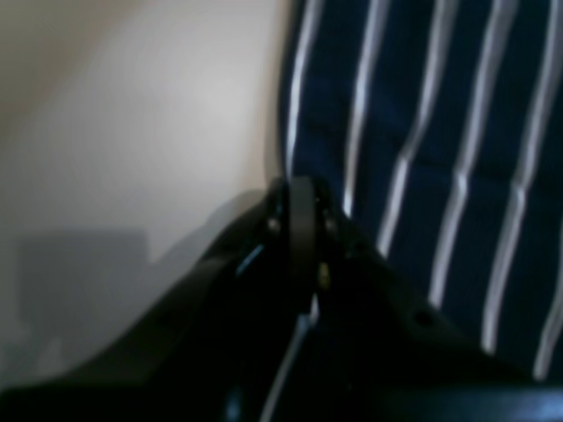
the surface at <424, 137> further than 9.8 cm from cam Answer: yes
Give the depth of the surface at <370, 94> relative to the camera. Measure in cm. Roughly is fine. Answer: 13 cm
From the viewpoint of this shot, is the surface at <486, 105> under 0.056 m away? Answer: no
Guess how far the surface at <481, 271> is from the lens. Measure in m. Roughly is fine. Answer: 0.13 m
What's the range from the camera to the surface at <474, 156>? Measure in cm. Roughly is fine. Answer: 13 cm
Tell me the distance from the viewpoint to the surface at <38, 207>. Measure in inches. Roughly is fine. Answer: 5 in
